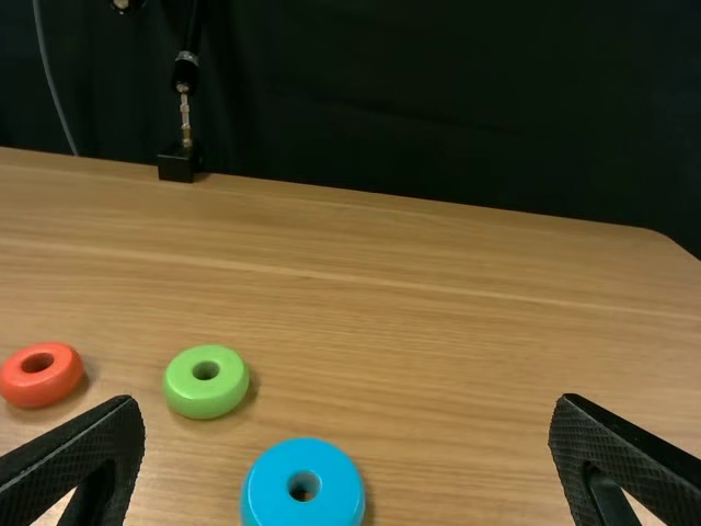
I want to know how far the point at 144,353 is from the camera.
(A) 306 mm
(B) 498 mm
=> A
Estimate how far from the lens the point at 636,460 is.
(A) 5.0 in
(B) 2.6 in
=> B
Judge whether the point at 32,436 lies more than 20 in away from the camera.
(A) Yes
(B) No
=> B
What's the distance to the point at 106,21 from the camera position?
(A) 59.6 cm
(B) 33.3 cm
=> A
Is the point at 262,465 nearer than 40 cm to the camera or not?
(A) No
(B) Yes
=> B
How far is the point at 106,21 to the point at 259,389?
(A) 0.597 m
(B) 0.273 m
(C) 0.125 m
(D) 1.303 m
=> A
